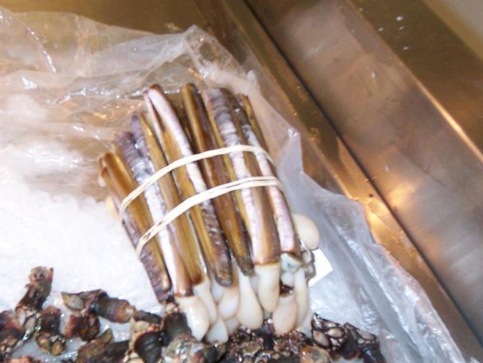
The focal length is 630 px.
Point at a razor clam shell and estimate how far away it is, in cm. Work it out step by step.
Pixel: (191, 184)
Edge pixels: (153, 85), (228, 284)
Apparent span = sqrt((228 - 153)**2 + (284 - 85)**2) = 213 px
Physical span ~ 11.9 cm
Depth = focal length * physical span / apparent span = 630 * 11.9 / 213 = 35.2 cm
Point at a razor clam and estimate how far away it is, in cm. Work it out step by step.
Pixel: (282, 220)
Edge pixels: (246, 95), (309, 323)
Apparent span = sqrt((309 - 246)**2 + (323 - 95)**2) = 237 px
Physical span ~ 13.3 cm
Depth = focal length * physical span / apparent span = 630 * 13.3 / 237 = 35.4 cm
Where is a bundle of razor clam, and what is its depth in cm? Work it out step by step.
Pixel: (209, 212)
Edge pixels: (148, 89), (279, 333)
Apparent span = sqrt((279 - 148)**2 + (333 - 89)**2) = 277 px
Physical span ~ 15.6 cm
Depth = focal length * physical span / apparent span = 630 * 15.6 / 277 = 35.5 cm
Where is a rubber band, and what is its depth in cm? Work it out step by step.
Pixel: (185, 163)
Edge pixels: (118, 206), (263, 148)
Apparent span = sqrt((263 - 118)**2 + (206 - 148)**2) = 156 px
Physical span ~ 8.8 cm
Depth = focal length * physical span / apparent span = 630 * 8.8 / 156 = 35.5 cm
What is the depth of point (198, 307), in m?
0.337
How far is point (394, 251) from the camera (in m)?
0.397
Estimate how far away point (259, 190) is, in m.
0.354
